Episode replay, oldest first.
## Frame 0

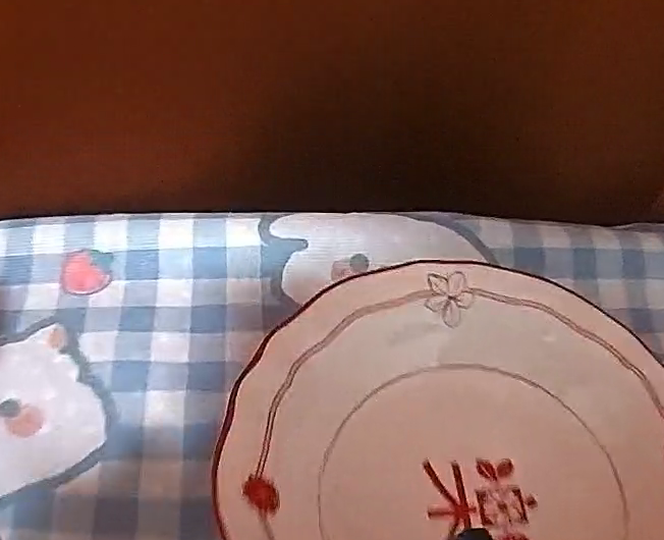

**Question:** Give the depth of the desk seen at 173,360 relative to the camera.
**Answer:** 23.4 centimetres

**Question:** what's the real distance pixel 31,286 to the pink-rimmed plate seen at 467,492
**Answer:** 19.9 centimetres

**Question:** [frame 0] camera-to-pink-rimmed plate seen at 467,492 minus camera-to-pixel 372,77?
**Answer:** -4.5 centimetres

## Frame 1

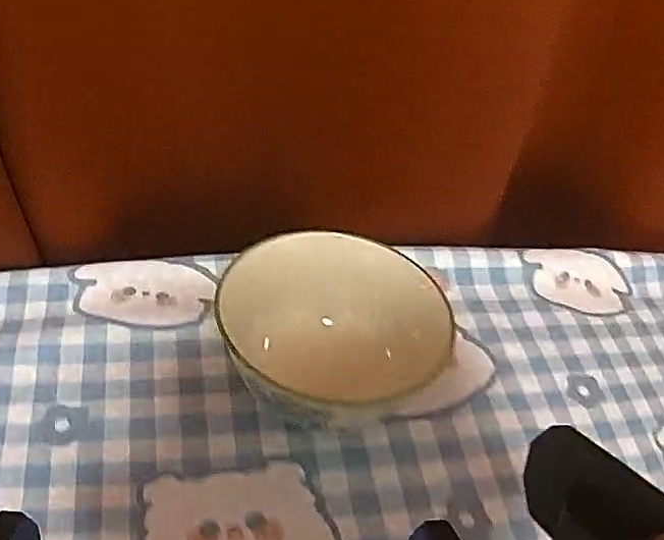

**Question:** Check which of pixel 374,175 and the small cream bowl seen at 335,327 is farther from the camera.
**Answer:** Pixel 374,175

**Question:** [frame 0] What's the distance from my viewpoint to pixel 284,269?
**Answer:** 26.9 centimetres

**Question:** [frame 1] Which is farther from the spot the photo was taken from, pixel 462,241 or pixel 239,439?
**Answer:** Pixel 462,241

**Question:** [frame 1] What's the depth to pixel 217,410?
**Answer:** 34.8 centimetres

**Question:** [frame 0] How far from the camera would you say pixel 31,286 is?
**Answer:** 25.2 centimetres

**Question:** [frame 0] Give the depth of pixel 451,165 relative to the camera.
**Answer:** 28.5 centimetres

